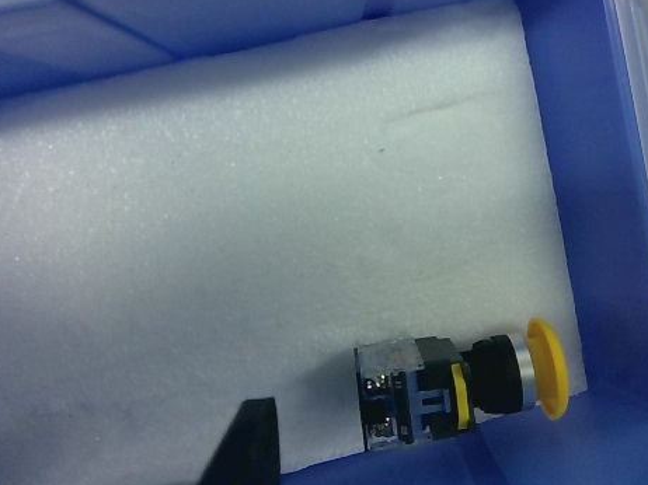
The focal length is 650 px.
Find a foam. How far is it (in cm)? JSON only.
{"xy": [194, 230], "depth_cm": 25.0}
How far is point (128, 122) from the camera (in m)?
0.243
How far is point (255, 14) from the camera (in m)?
0.204
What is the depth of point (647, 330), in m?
0.250
